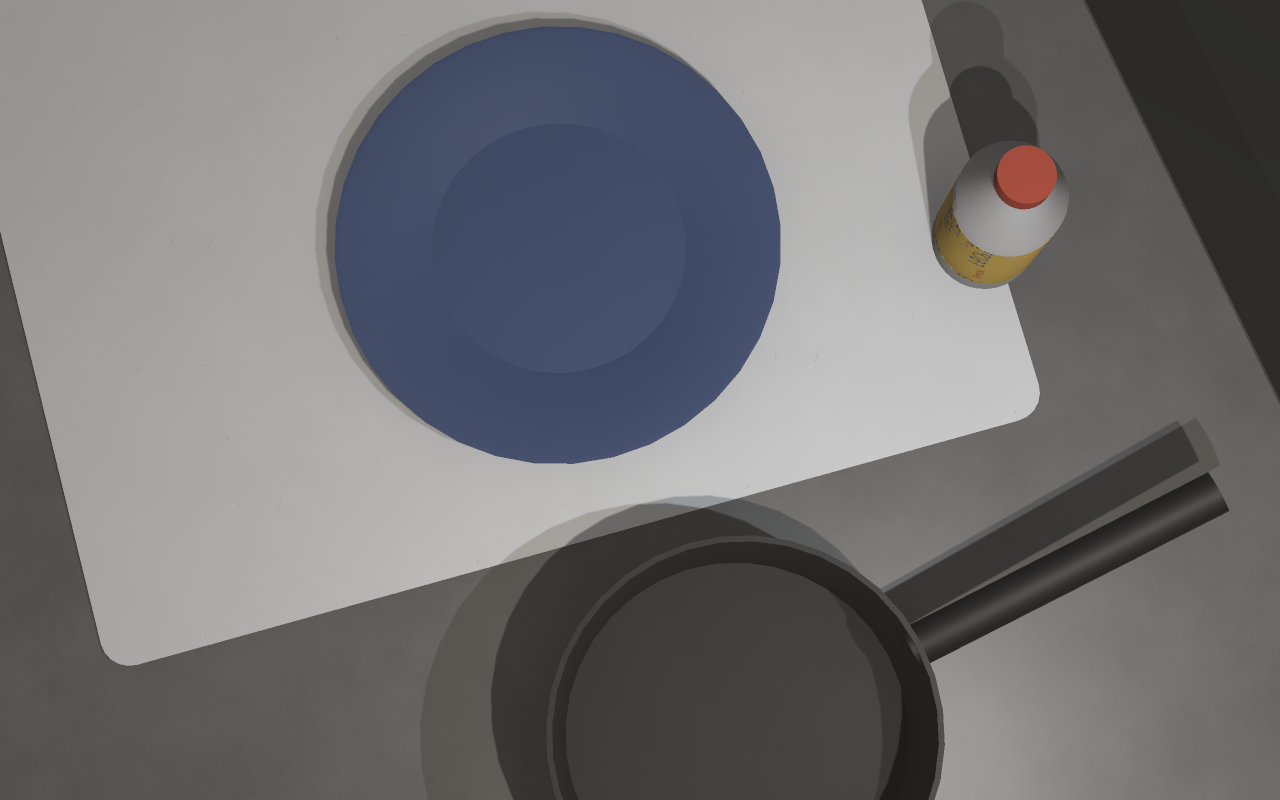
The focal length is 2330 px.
I'm wondering how far the bottle at <999, 214> is from the point at <456, 590>. Report lengths in feet. Leave out the unit.
1.2
How far apart, point to point, are the plate at <557, 245> and the point at <606, 640>, in feet? Leave out the unit.
0.7
depth from camera for the plate at <557, 245>
Report lengths in feet. Leave out the unit.
4.3
the depth at the point at <941, 259>, in feet? Leave out the unit.
4.3
